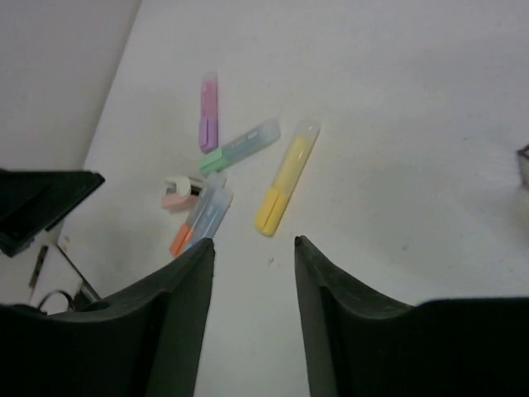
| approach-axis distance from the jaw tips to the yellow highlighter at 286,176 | 5.5 inches |
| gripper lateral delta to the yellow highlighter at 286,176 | 1.0 inches right |
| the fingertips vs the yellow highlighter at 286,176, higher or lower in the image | lower |
